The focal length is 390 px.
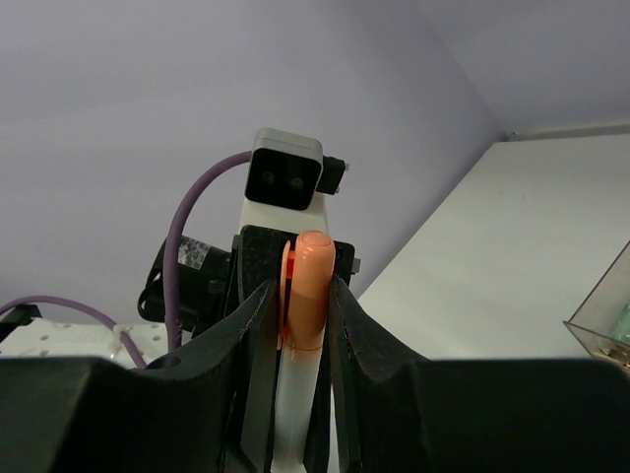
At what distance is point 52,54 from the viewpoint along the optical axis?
1.775 ft

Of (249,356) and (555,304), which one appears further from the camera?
(555,304)

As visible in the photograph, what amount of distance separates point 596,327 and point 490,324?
133 mm

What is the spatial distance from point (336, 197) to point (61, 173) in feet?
1.467

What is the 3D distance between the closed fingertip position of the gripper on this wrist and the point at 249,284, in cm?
6.0

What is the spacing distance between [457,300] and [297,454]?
0.472m

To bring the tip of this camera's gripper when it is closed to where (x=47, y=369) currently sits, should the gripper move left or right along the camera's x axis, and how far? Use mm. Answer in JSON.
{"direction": "left", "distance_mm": 18}

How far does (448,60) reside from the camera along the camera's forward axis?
74.5 centimetres

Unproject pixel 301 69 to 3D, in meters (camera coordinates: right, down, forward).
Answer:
(-0.026, -0.294, 0.670)

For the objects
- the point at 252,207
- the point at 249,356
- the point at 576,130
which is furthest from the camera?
the point at 576,130

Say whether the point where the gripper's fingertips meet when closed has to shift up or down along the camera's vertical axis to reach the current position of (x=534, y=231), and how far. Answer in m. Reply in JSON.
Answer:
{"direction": "up", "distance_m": 0.031}

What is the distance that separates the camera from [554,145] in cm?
65.2

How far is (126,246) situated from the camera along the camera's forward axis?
0.626 m

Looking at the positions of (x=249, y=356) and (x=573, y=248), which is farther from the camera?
(x=573, y=248)

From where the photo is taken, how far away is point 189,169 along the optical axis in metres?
0.643

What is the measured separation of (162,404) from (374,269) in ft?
2.479

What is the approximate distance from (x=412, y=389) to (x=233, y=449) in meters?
0.053

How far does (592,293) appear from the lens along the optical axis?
0.369 meters

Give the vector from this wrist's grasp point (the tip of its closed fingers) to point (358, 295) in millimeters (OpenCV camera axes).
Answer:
(90, 93, 638)

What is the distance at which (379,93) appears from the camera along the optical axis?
2.357 feet

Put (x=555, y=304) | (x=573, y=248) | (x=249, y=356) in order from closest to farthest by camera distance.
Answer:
(x=249, y=356) < (x=555, y=304) < (x=573, y=248)

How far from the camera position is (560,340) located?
1.371ft

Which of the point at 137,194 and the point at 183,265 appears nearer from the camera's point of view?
the point at 183,265

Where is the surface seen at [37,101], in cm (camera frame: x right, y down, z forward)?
(-39.7, -19.5, 54.7)

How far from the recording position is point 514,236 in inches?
22.67

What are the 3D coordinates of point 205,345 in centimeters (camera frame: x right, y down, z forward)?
(-2.5, 2.3, 8.6)

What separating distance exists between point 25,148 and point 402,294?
62.4 centimetres
